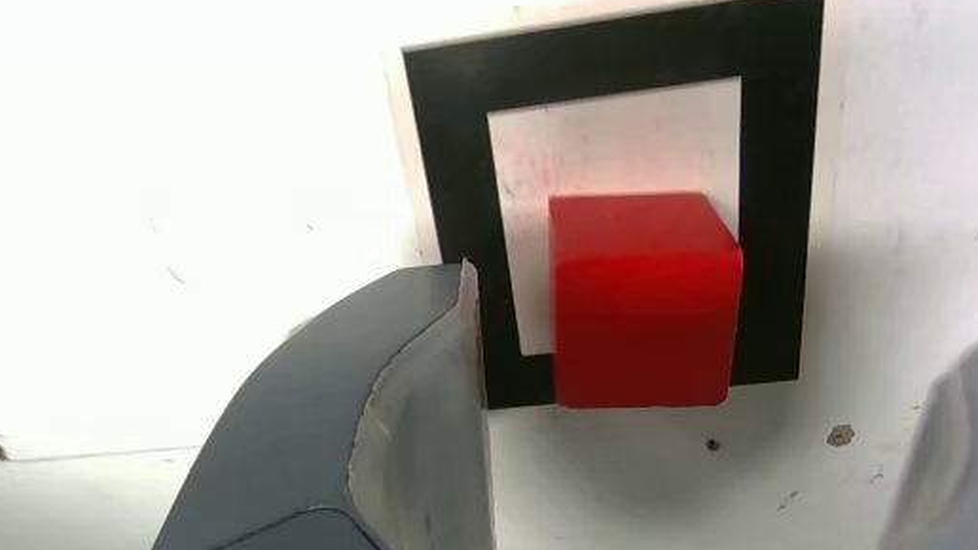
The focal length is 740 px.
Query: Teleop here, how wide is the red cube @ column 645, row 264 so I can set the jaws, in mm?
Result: ~40 mm.
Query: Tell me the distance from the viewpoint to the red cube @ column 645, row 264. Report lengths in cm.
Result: ~15.9 cm.
